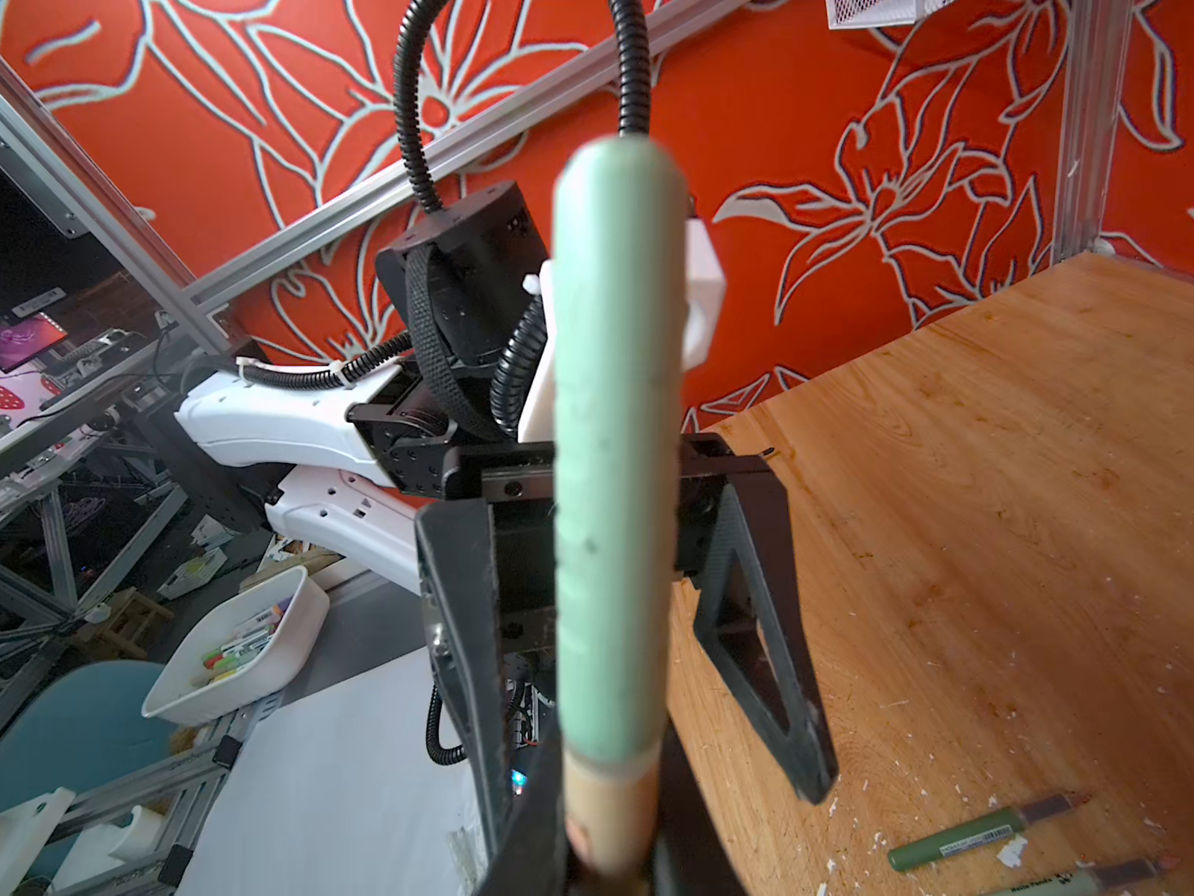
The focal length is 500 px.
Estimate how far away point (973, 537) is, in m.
0.45
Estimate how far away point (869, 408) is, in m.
0.61
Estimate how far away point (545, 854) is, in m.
0.06
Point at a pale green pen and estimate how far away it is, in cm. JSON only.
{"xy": [637, 431], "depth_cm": 4.7}
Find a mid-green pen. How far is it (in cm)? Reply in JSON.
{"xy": [971, 835], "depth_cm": 30.7}
